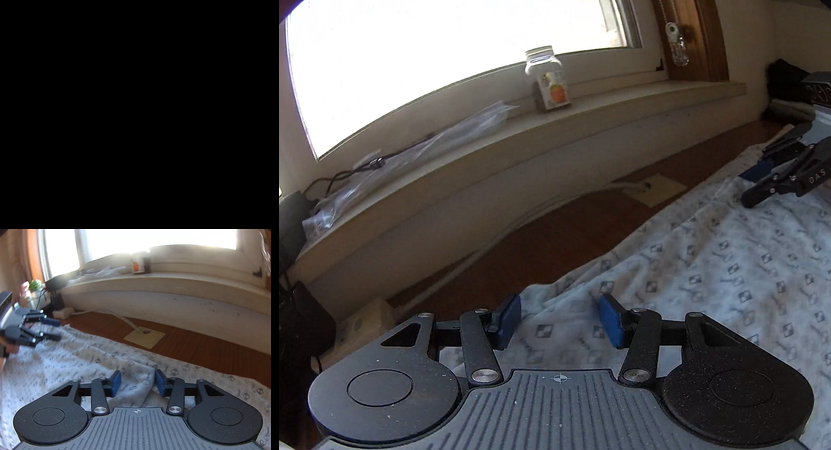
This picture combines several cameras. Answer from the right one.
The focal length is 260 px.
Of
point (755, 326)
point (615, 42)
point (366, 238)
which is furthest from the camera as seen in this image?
point (615, 42)

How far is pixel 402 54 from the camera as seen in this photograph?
235mm

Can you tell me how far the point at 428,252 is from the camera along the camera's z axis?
249 millimetres

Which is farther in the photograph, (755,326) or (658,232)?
(658,232)

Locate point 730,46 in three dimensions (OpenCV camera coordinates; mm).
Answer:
(363, -409, 350)

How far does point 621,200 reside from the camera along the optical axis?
0.300 meters

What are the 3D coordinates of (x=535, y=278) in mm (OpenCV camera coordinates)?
(-23, 37, 228)

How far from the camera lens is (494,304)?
0.212 m

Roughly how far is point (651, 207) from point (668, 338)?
0.693 feet

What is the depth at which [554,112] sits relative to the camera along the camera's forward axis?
268 millimetres

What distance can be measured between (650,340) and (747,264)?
143 millimetres

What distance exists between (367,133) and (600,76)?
363 millimetres

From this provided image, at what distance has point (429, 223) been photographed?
23.9 cm

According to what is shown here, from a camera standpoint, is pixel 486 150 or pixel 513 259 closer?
pixel 486 150

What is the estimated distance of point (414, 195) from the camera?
7.60 inches

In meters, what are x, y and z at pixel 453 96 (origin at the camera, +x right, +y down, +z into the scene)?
(-0.141, -0.182, 0.281)

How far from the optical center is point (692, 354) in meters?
0.065

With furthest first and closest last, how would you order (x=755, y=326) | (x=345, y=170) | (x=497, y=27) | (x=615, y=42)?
(x=615, y=42)
(x=497, y=27)
(x=345, y=170)
(x=755, y=326)

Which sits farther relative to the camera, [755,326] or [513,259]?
[513,259]

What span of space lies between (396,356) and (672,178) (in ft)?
1.133

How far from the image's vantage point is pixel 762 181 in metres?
0.204

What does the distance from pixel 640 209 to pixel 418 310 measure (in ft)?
0.843

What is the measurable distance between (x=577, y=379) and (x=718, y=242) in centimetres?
18.9
